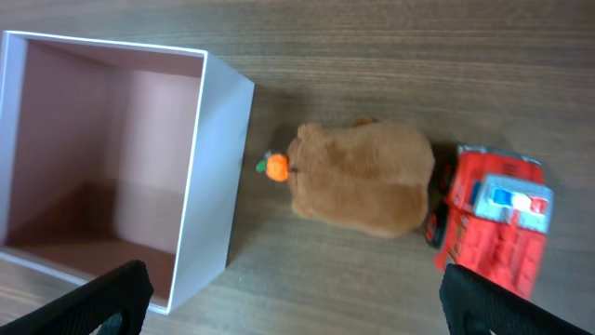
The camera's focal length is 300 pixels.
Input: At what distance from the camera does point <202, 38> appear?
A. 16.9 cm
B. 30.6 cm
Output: B. 30.6 cm
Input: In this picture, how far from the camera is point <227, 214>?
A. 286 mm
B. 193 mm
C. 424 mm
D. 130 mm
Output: A. 286 mm
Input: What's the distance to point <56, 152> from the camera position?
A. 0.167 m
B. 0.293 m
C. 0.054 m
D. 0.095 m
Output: B. 0.293 m
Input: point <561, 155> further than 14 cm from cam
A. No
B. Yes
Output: B. Yes
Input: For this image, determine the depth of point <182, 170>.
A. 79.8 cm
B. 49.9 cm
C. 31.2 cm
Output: C. 31.2 cm
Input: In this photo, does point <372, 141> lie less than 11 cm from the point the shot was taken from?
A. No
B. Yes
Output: A. No
